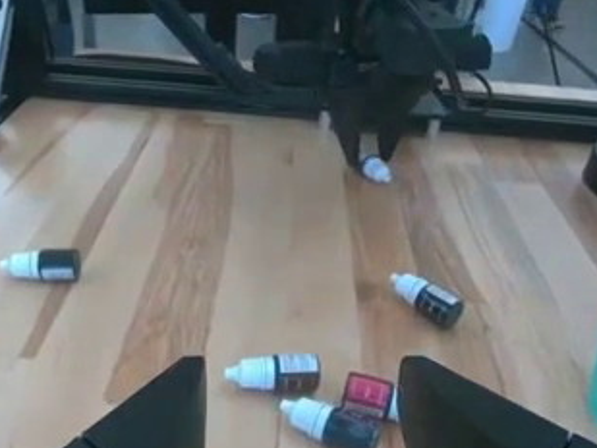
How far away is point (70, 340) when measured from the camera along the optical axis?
13.30 inches

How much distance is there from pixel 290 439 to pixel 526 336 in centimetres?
16.9

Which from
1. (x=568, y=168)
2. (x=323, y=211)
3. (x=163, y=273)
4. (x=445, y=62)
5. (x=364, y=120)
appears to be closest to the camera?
(x=163, y=273)

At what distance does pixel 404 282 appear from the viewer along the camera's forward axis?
398 millimetres

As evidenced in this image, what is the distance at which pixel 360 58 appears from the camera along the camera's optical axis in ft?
1.59

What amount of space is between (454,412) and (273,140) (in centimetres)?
53.5

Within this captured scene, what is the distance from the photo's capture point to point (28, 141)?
0.55 meters

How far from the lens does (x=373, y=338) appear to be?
369mm

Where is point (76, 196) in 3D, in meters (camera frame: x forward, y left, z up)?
(0.478, 0.173, 0.022)

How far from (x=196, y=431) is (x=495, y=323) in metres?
0.34

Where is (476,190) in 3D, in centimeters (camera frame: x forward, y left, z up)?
(55.0, -14.9, 2.7)

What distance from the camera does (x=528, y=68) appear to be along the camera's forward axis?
3.73 m

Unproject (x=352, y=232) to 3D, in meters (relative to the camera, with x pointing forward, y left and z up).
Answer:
(0.470, -0.039, -0.007)

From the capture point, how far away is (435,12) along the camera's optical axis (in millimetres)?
460

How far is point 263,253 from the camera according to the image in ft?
1.43

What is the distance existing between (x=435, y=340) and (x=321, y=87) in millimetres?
216

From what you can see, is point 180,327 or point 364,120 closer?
point 180,327

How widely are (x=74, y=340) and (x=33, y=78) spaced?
40.0 cm

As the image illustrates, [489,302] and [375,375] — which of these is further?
[489,302]

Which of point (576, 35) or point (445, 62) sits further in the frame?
point (576, 35)

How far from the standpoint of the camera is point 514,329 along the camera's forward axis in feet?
1.28

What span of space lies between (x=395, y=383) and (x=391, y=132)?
25.5 centimetres

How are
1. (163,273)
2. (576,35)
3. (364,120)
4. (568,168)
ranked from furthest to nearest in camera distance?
(576,35), (568,168), (364,120), (163,273)
